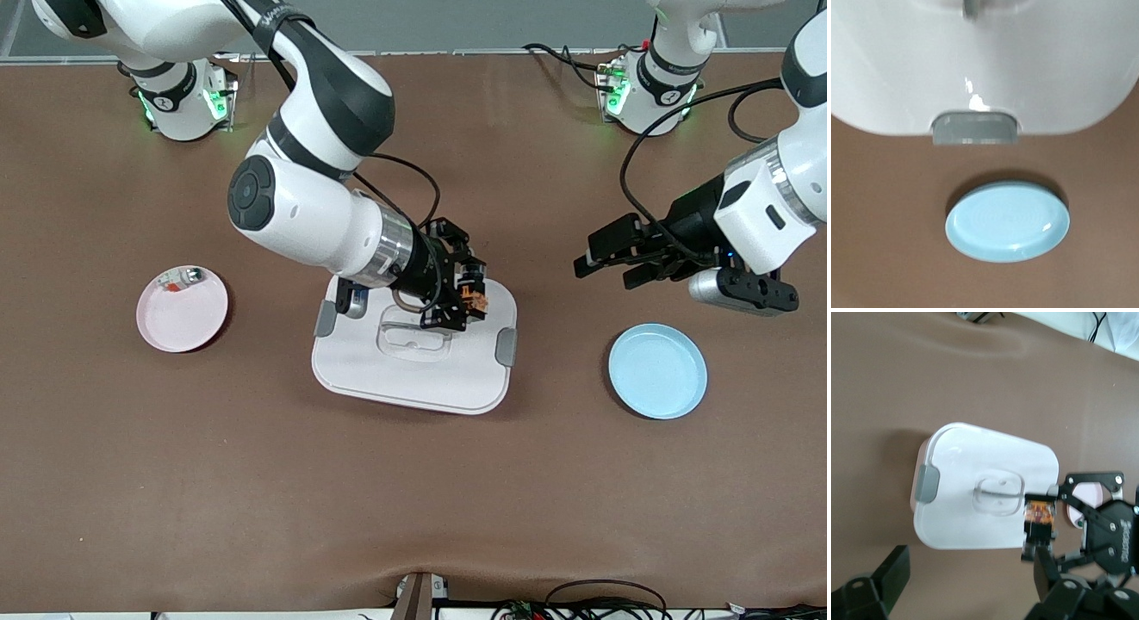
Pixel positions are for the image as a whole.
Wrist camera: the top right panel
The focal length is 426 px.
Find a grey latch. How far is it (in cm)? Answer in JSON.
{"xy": [976, 127], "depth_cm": 31.6}
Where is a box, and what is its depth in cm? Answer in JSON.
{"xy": [844, 44], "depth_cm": 26.3}
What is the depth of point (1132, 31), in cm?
27.4
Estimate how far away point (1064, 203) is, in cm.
63.1
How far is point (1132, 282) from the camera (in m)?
0.827
